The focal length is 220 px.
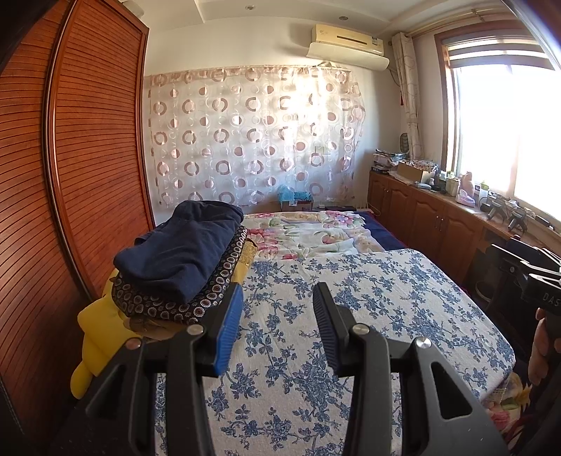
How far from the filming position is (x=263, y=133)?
194.4cm

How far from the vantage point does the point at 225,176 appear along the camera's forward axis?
2065 mm

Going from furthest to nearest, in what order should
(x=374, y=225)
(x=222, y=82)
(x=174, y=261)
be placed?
(x=222, y=82) → (x=374, y=225) → (x=174, y=261)

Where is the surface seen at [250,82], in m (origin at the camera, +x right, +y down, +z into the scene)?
(-0.279, -1.464, 1.705)

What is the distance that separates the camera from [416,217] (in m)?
1.56

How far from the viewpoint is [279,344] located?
1.010ft

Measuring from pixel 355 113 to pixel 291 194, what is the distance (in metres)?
1.13

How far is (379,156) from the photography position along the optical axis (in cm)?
202.4

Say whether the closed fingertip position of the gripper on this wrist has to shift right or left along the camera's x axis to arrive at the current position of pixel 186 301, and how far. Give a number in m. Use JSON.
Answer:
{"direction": "left", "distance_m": 0.127}

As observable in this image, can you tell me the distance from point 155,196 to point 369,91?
8.606 ft

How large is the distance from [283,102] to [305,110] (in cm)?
23.2

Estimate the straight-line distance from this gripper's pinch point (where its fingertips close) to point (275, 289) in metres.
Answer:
0.32

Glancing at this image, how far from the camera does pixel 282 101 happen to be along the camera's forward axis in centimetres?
182.7

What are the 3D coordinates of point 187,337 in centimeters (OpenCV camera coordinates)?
(-3.5, 4.0, 7.0)

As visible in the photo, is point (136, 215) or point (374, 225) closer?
point (136, 215)

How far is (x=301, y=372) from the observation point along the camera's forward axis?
0.849ft

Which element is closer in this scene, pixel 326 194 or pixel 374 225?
pixel 374 225

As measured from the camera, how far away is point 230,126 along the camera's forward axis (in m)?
1.87

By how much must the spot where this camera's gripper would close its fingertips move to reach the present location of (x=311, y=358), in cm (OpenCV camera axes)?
(5.0, 15.2, 15.1)

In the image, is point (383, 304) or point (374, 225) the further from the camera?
point (374, 225)

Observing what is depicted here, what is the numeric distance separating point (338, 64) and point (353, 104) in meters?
0.50

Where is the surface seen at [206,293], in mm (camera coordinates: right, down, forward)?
(-111, 92, 311)

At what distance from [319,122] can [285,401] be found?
221.8 cm

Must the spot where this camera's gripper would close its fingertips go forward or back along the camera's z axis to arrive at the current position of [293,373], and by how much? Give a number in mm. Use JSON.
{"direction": "forward", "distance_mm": 127}

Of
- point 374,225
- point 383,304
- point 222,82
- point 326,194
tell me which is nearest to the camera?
point 383,304

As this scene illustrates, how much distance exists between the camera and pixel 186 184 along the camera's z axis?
203.2cm

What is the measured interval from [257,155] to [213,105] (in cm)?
68.1
